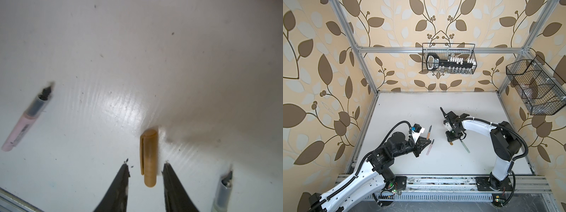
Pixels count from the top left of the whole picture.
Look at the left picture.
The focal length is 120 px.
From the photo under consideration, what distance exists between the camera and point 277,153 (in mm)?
95

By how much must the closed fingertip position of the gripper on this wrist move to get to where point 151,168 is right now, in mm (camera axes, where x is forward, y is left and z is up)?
(21, -8, -9)

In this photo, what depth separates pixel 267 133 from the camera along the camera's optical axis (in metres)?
0.09

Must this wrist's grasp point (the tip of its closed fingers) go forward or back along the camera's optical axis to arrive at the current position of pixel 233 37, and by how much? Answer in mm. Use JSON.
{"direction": "back", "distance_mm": 20}

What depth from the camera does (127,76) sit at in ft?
0.32

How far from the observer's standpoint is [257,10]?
0.223 feet

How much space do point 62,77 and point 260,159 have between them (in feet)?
0.62

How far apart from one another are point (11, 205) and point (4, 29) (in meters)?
0.28

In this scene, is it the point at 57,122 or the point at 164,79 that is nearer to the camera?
the point at 164,79

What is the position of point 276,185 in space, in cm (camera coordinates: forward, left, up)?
(10.5, -12.4, -6.8)

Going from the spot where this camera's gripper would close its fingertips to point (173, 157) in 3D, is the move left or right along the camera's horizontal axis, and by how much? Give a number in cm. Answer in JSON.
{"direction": "right", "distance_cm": 3.0}

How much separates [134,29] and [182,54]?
0.126ft

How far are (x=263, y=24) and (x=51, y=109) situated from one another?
0.614 feet

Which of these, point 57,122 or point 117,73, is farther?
point 57,122

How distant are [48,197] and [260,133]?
28.3 centimetres

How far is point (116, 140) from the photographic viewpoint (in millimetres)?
125

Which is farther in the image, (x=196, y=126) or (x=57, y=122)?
(x=57, y=122)

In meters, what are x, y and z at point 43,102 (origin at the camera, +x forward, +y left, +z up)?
(0.118, 0.094, 0.003)

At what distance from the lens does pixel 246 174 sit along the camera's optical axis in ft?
0.35

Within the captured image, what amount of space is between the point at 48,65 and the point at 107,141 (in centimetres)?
8.7

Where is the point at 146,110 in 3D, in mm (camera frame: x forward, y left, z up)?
(107, -5, -4)

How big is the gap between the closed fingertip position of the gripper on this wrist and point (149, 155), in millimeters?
18

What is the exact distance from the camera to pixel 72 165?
0.15 m

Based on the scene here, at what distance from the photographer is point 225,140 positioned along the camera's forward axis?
10.1 cm

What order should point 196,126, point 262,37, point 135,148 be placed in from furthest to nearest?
point 135,148, point 196,126, point 262,37

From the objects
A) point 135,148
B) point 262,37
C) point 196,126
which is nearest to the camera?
point 262,37

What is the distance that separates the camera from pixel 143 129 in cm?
11.4
